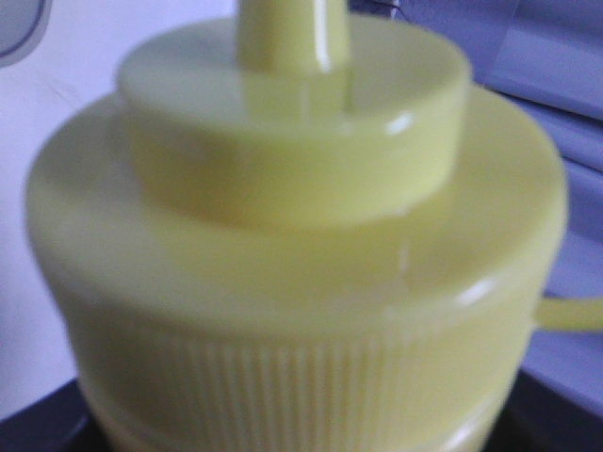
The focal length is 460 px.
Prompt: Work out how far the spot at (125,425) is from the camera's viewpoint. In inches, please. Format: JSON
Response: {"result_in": 2.6}

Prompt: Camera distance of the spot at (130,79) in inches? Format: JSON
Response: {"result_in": 3.0}

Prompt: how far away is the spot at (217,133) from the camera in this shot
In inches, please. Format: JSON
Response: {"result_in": 2.6}

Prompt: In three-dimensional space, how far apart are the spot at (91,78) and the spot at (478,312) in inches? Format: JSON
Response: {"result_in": 8.4}

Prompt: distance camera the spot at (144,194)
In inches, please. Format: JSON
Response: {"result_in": 2.8}

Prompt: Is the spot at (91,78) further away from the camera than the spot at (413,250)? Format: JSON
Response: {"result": true}

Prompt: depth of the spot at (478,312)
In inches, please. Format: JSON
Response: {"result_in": 2.4}

